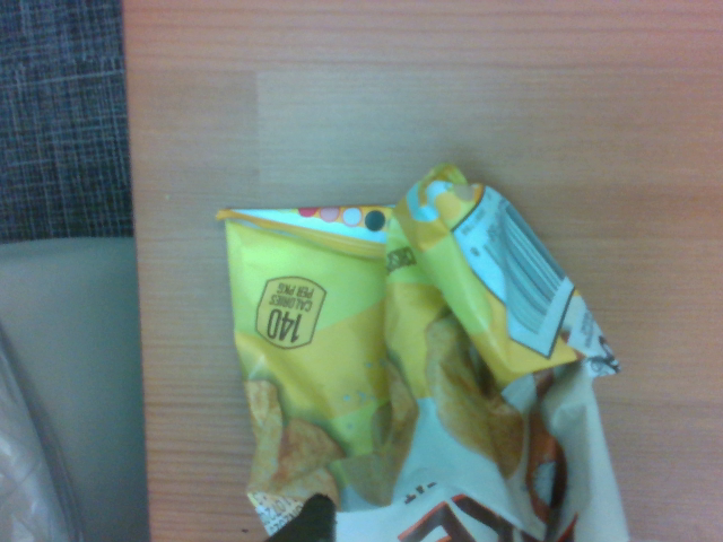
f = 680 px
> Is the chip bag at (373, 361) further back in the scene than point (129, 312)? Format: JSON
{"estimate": false}
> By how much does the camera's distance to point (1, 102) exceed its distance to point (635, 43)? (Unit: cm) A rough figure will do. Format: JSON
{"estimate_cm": 53}
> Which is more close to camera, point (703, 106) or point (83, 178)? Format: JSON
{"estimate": "point (703, 106)"}
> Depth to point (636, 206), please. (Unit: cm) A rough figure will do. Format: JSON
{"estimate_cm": 16}
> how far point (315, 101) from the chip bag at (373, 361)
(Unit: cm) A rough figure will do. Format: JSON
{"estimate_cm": 6}
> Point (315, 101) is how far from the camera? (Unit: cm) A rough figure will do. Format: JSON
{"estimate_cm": 17}
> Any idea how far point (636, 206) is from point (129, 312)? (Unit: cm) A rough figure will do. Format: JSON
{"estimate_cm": 41}
